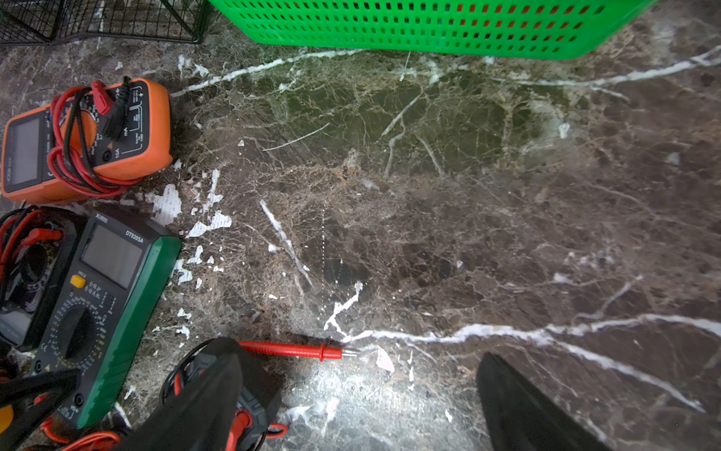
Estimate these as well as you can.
Ranked by vertical place in the image, with rank 1 nearest the top edge, which of the green multimeter located at (124, 260) or the orange multimeter located at (133, 155) has the higher-numbered rank? Answer in JSON.
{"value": "the green multimeter"}
Which vertical edge of the picture, right or left, is furthest from the green multimeter located at (124, 260)? Answer in JSON.
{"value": "right"}
To find the green multimeter located at (124, 260) in a copy of this photo flipped top-to-bottom, should you look on the left or right? Answer in JSON.
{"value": "left"}
Suppose a half-photo thumbnail must exclude the part of the basket located at (531, 29). Which half, right or left, should it show? Answer in JSON.
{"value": "left"}
